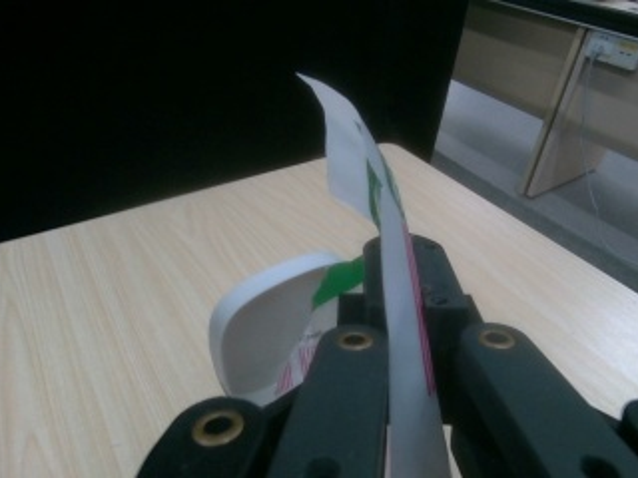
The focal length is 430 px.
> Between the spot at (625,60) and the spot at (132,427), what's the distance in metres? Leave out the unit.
1.645
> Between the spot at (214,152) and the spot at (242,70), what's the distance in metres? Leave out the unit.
0.164
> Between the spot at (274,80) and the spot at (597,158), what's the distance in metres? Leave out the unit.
1.757
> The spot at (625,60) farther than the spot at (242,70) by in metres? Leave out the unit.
0.479
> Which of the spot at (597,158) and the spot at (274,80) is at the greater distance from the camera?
spot at (597,158)
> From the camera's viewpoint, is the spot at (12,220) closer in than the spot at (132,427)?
Nope.
